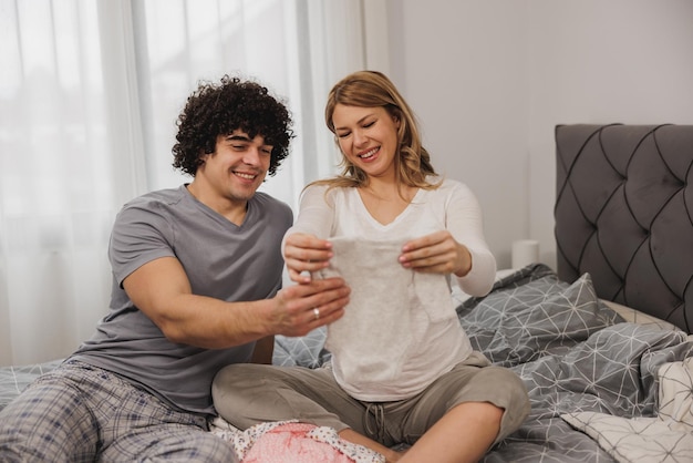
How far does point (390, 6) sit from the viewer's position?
3348 millimetres

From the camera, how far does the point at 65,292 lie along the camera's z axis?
2941 millimetres

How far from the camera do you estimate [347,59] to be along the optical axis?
323 centimetres

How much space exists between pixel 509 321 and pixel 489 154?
118 centimetres

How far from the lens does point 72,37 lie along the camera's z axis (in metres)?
2.85

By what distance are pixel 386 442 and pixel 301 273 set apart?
570mm

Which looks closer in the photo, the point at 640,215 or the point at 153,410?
the point at 153,410

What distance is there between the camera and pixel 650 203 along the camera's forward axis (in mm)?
2547

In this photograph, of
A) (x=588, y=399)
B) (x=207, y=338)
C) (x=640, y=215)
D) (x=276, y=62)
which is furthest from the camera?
(x=276, y=62)

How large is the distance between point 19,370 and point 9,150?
821 millimetres

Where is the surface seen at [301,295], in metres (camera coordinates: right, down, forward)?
(-0.09, 0.12, 1.58)

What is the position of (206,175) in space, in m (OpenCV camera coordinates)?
(-0.35, -0.14, 2.03)

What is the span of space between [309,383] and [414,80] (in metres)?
1.83

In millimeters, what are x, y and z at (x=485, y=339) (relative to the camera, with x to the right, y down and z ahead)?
(433, 336, 2518)

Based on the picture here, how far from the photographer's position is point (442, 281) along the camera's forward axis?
1678mm

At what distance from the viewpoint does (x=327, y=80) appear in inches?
128

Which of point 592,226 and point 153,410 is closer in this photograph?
point 153,410

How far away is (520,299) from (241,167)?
44.3 inches

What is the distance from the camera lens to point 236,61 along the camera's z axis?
122 inches

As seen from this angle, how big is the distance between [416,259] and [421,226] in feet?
0.98

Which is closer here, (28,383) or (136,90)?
(28,383)

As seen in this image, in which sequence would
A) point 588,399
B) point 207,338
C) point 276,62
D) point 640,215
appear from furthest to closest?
point 276,62 → point 640,215 → point 588,399 → point 207,338

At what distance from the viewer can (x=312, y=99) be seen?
325 centimetres
